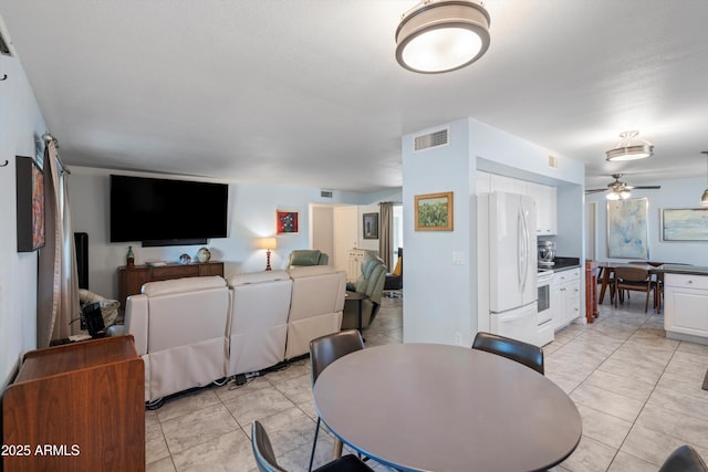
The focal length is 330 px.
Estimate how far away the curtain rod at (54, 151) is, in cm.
269.1
